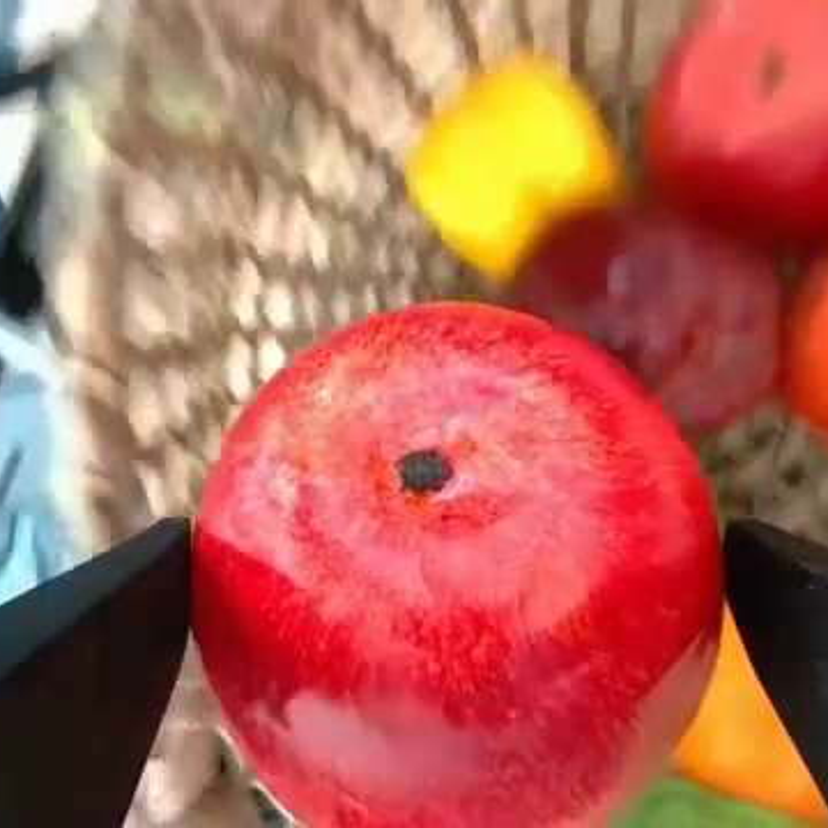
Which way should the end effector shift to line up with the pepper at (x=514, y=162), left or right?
Right, I think.
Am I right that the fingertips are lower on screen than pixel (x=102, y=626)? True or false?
False.
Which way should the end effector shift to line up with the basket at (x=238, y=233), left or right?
Left, I think.
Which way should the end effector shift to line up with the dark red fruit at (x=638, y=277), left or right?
Right, I think.
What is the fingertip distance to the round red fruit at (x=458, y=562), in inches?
0.9 inches away.
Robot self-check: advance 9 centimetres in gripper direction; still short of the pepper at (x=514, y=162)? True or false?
True.
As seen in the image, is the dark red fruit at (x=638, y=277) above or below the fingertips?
The dark red fruit at (x=638, y=277) appears above the fingertips in the image.
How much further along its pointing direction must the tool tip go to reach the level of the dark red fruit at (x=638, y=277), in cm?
Around 9.6 centimetres forward.
